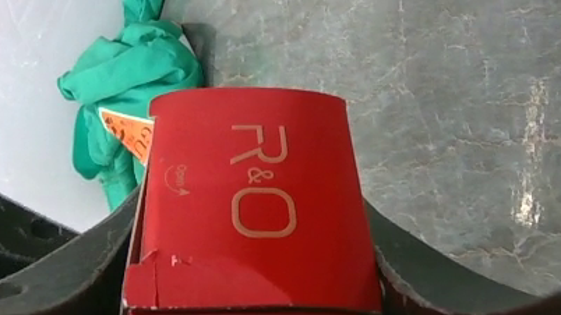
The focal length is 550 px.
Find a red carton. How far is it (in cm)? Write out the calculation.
Pixel: (250, 293)
Endpoints: (129, 264), (374, 264)
Size in pixels = 374 - 129 = 245 px
True size ≈ 3.8 cm
Depth = focal length * true size / size in pixels = 550 * 3.8 / 245 = 8.5 cm
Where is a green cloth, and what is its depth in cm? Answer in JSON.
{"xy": [120, 74], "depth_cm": 57.4}
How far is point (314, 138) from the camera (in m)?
0.101
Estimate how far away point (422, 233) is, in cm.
28.0
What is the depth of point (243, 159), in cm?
9.6
